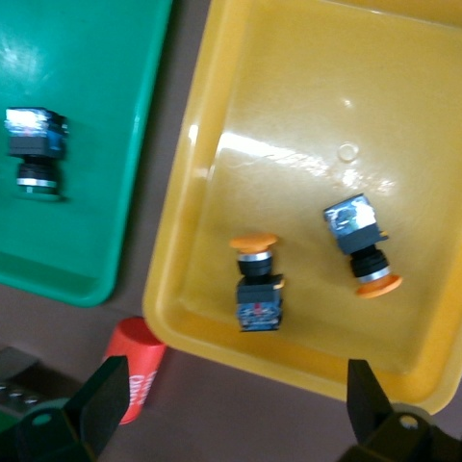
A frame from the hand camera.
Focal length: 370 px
Q: What left-right shift would put the TCP in line with the green tray at (76,58)?
A: left by 6.1 in
Q: In this image, is the yellow tray at (419,106) less than 5 in from the tips of the fingers? Reply YES or NO.
A: NO
Q: how far in front of the tool tip is the green tray at (76,58), along the approach
A: 7.5 in
Q: How far is the green tray at (76,58) displaced vertically from the end effector's aim, in the end effector frame?
A: up by 7.7 in
